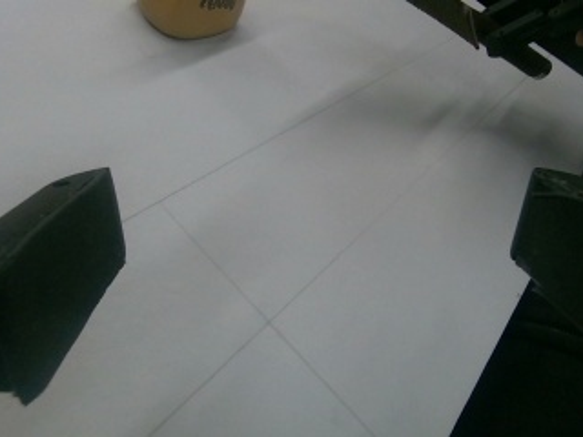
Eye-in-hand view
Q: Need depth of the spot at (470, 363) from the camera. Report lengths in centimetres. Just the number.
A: 23.5
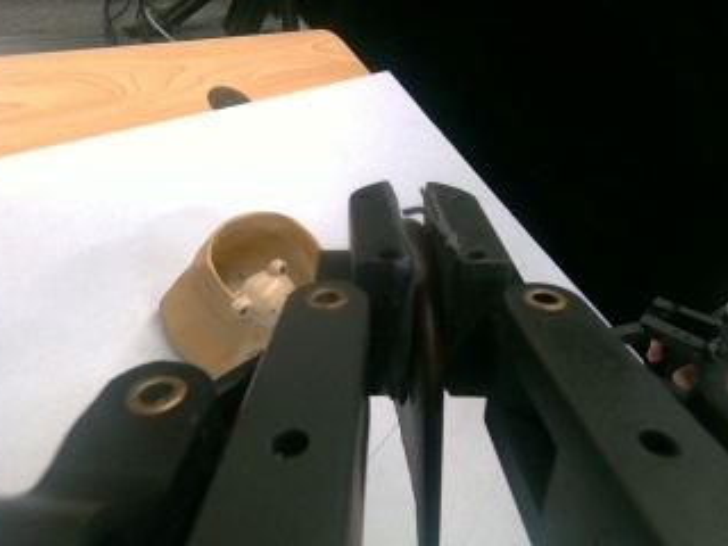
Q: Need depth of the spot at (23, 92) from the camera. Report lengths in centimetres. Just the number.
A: 36.5
